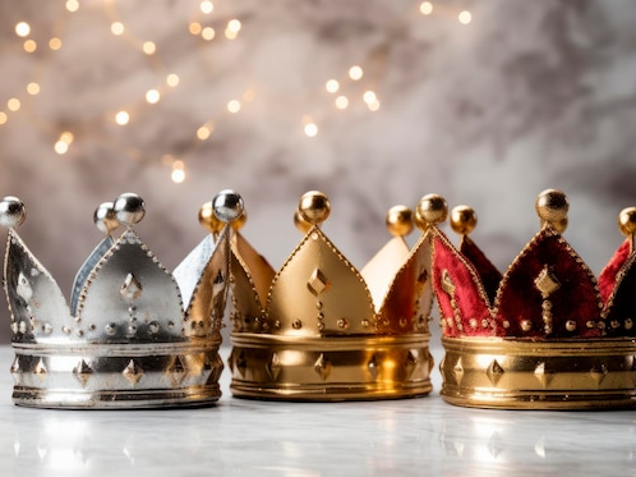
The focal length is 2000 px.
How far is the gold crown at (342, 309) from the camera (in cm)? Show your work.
Edges: (319, 191), (319, 402)
Physical size ≈ 12.4 cm
Size in the image = 402 − 191 = 211 px
Distance from the camera = focal length × physical size ÷ size in the image = 2000 × 12.4 ÷ 211 = 117.5 cm
